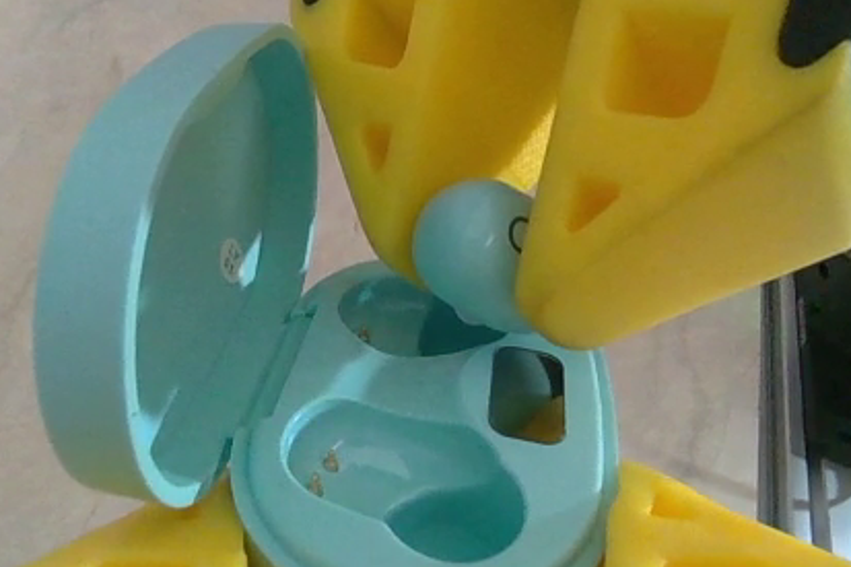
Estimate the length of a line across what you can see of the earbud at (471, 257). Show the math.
True size ≈ 1.5 cm
Endpoints: (471, 321), (473, 181)
Size in the image = √((473 - 471)² + (321 - 181)²) = 140 px
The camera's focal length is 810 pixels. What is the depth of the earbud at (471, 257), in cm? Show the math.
Depth = focal length × true size / size in the image = 810 × 1.5 / 140 = 8.7 cm
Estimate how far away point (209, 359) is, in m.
0.091
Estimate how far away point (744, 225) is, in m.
0.076
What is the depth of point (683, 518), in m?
0.074
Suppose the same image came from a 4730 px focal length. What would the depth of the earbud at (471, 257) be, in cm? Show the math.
Depth = focal length × true size / size in the image = 4730 × 1.5 / 140 = 50.7 cm
